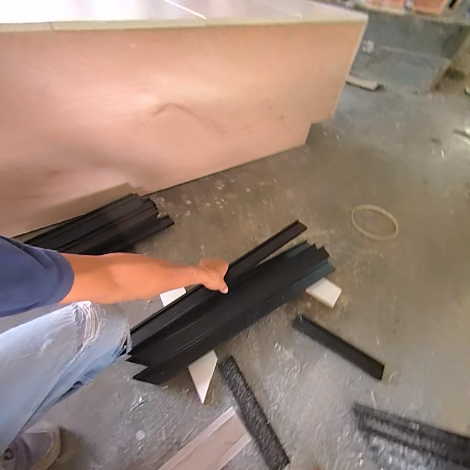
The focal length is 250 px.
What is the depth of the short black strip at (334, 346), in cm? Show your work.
Opposite edges: (294, 318), (383, 373)
Real size ≈ 29.9 cm
Size in the image = √((383 − 294)² + (373 − 318)²) = 105 px
Depth = focal length × real size / size in the image = 250 × 29.9 / 105 = 71.2 cm
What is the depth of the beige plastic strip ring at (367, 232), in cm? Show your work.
Opposite edges: (351, 213), (399, 232)
Real size ≈ 22.2 cm
Size in the image = √((399 − 351)² + (232 − 213)²) = 52 px
Depth = focal length × real size / size in the image = 250 × 22.2 / 52 = 106.7 cm
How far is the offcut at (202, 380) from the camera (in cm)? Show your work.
Opposite edges: (214, 351), (199, 399)
Real size ≈ 13.0 cm
Size in the image = √((214 − 199)² + (399 − 351)²) = 50 px
Depth = focal length × real size / size in the image = 250 × 13.0 / 50 = 65.0 cm
